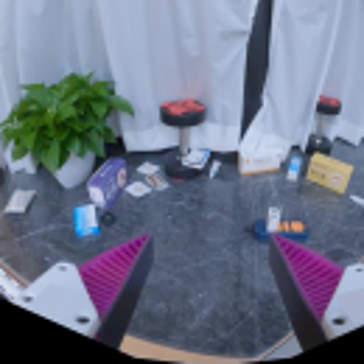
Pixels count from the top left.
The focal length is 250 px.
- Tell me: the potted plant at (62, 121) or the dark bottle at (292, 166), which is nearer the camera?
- the potted plant
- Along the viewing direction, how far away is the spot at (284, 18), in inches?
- about 25.0 inches
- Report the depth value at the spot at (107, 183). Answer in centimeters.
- about 78.8 centimeters
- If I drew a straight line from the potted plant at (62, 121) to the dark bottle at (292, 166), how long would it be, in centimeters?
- about 84.0 centimeters
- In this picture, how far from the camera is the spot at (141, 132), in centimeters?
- about 96.6 centimeters
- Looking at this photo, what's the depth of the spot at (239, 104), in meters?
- about 0.854 meters
